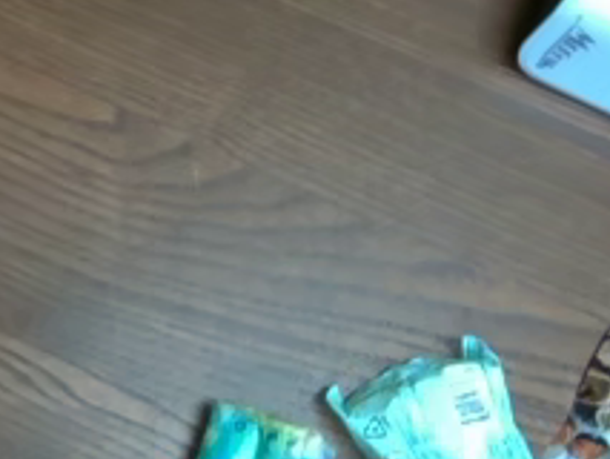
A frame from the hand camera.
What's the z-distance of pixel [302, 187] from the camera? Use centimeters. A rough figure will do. 46 cm or so.
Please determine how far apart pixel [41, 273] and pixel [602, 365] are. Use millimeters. roughly 268 mm
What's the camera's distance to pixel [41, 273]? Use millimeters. 416 mm from the camera.
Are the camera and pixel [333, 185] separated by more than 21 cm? Yes.
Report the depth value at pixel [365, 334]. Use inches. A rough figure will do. Roughly 18 in.
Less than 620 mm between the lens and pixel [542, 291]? Yes.
